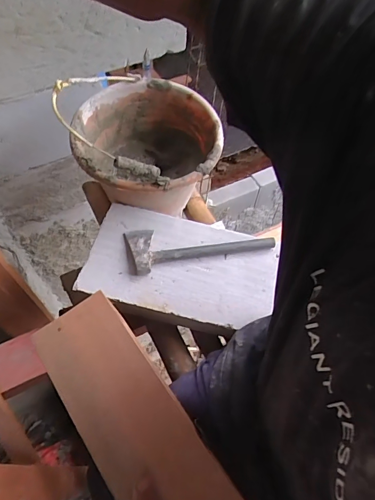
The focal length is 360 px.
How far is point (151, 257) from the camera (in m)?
0.692
